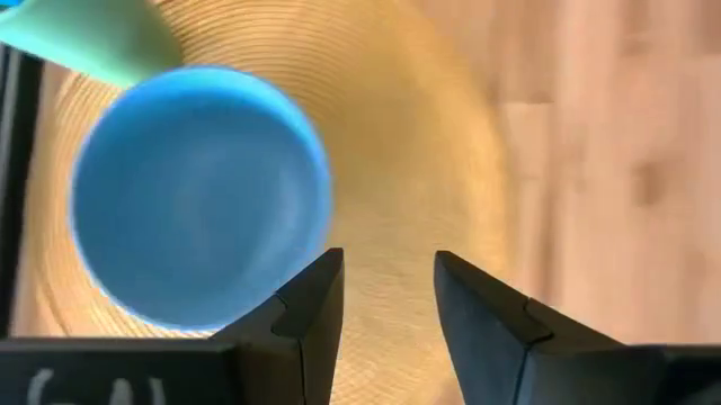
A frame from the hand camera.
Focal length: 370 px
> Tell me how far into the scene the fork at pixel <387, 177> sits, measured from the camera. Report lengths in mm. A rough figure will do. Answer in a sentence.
This image doesn't seem to have a fork in it.
